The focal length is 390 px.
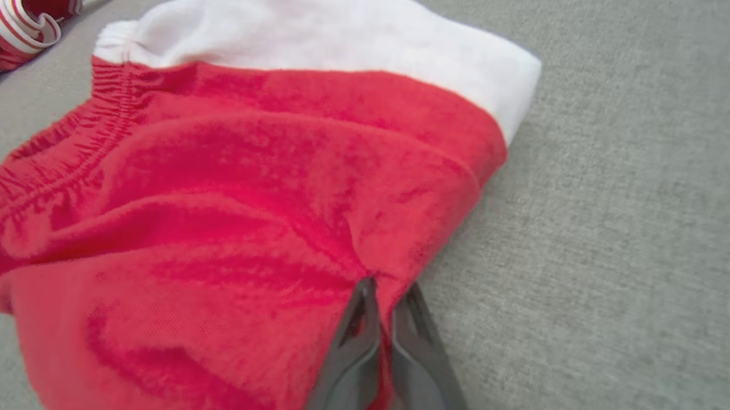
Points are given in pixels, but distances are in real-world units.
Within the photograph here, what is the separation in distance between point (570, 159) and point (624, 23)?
0.075 meters

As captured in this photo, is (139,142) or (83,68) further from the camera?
(83,68)

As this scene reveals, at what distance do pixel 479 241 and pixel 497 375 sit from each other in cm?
3.7

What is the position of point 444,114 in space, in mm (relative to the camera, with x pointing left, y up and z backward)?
(-22, 24, -108)

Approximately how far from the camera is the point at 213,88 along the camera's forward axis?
5.63 inches

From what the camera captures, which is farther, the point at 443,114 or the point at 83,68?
the point at 83,68

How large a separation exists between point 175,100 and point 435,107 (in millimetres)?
96

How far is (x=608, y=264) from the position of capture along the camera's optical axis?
0.093m

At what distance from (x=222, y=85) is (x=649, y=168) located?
0.138 meters

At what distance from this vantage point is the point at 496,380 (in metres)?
0.085

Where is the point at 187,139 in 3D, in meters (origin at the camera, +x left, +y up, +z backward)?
(0.057, 0.020, -0.128)

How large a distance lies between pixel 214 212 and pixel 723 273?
13.8 cm

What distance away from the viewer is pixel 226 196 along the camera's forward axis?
127 mm

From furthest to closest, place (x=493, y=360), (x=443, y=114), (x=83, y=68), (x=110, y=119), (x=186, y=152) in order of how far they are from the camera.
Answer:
(x=83, y=68) > (x=110, y=119) > (x=186, y=152) > (x=443, y=114) > (x=493, y=360)

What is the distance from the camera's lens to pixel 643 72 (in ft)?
0.428

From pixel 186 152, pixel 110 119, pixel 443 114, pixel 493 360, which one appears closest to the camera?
pixel 493 360

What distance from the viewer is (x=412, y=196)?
10.0 centimetres

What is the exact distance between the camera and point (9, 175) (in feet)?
0.457

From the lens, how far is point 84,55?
308mm

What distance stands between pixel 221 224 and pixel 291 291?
3.4 cm

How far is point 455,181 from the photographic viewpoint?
0.098 m

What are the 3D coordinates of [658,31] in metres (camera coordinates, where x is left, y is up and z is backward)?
(-0.108, 0.064, -0.142)

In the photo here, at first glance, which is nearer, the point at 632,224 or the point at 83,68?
the point at 632,224
